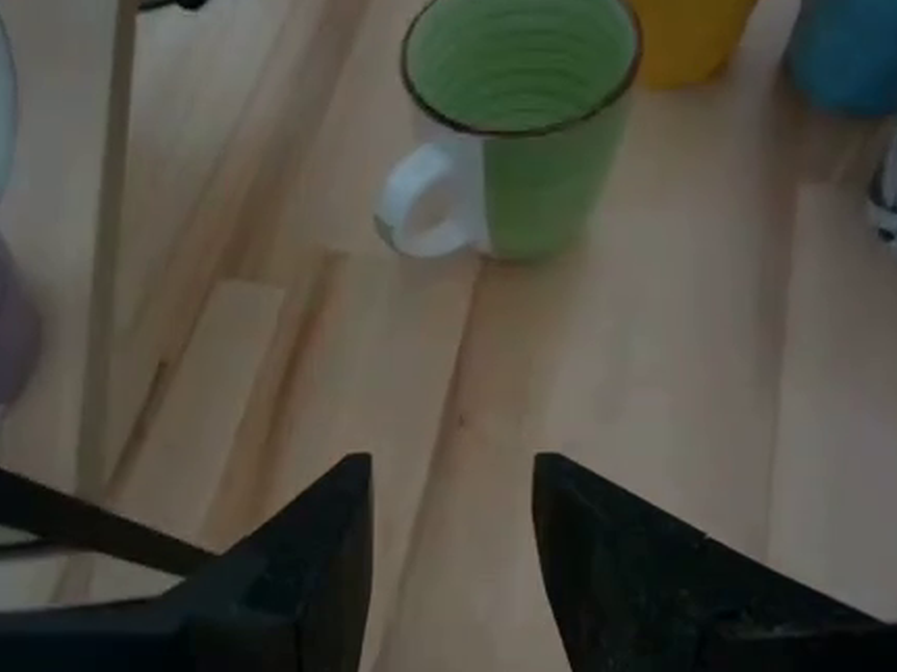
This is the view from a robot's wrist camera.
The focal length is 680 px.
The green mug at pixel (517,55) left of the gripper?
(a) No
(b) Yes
(a) No
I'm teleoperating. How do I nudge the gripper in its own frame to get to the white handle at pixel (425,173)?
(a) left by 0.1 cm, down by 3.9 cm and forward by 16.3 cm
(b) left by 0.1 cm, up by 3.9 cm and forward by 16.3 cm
(b) left by 0.1 cm, up by 3.9 cm and forward by 16.3 cm
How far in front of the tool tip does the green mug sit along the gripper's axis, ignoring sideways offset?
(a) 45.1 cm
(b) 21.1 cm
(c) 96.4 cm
(b) 21.1 cm
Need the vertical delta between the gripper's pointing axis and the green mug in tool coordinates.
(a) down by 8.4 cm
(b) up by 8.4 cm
(b) up by 8.4 cm
